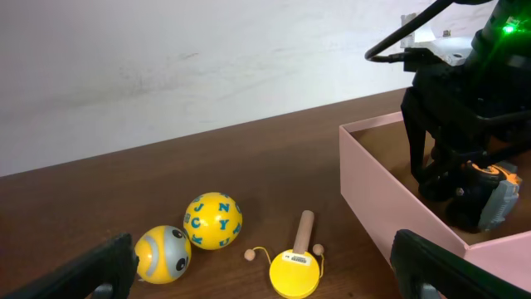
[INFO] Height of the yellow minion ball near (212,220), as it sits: 0.066 meters
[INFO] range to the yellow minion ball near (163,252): 0.256 meters
